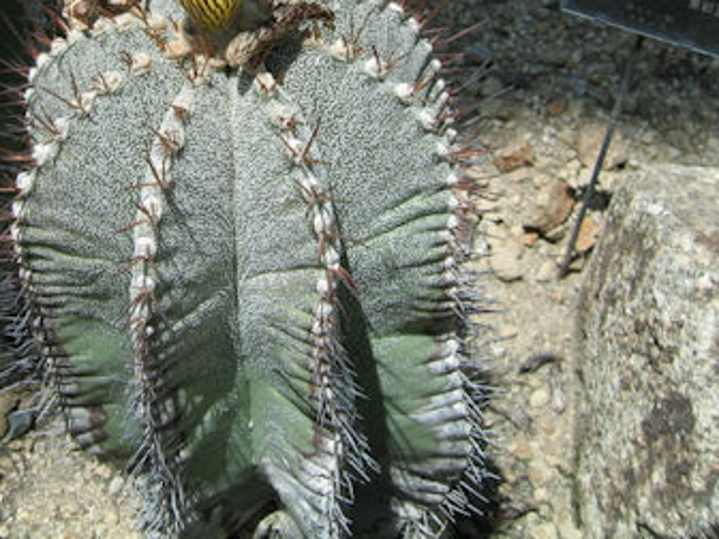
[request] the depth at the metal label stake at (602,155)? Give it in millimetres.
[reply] Maybe 941 millimetres.
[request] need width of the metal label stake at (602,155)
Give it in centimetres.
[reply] About 0.6 centimetres, judging by the image.
